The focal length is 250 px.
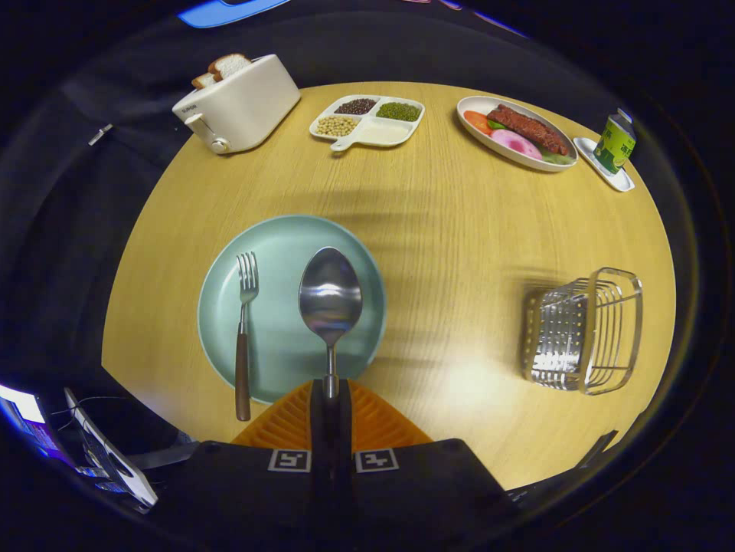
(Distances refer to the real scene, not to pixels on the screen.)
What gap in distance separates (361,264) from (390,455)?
191mm

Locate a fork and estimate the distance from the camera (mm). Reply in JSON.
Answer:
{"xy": [243, 330], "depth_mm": 227}

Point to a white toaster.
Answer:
(240, 103)

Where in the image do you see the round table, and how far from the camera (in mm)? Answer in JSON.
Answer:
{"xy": [450, 230], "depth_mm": 252}

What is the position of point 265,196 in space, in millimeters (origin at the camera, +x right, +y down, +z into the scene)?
(-133, -124, 301)

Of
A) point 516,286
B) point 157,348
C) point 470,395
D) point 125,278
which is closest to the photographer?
point 470,395

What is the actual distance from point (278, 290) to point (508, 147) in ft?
1.210

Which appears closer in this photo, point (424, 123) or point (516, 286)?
point (516, 286)

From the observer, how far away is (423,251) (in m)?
0.248

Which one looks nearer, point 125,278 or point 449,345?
point 449,345

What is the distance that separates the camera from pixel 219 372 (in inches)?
8.01

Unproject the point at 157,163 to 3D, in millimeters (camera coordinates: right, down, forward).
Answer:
(-730, -488, 573)

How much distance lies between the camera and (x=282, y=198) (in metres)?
0.294

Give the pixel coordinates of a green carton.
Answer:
(613, 144)

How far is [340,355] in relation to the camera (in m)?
0.218

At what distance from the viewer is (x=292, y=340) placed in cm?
22.8

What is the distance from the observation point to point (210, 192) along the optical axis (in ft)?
1.065

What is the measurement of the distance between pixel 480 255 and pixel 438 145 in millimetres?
192

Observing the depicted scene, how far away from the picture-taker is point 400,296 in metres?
0.235

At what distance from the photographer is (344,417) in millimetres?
92

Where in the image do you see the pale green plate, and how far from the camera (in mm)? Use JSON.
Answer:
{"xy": [289, 356], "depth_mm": 223}

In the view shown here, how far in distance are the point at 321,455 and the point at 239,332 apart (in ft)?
0.639

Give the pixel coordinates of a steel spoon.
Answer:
(330, 295)
